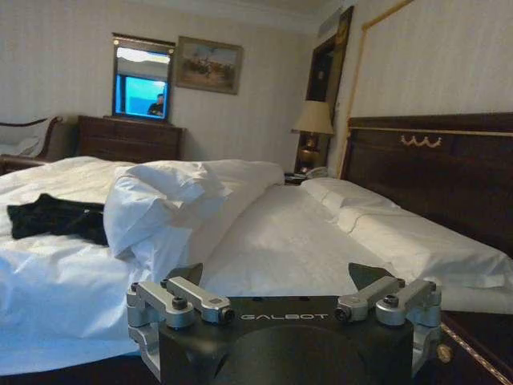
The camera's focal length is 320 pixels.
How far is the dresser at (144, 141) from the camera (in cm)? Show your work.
Physical span ≈ 111.4 cm
Opposite edges: (79, 135), (180, 145)
Span in pixels = √((180 − 79)² + (145 − 135)²) = 101 px
Depth = focal length × physical span / span in pixels = 320 × 111.4 / 101 = 353.0 cm
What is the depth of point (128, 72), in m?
3.850
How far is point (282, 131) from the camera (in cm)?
431.8
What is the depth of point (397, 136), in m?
1.989
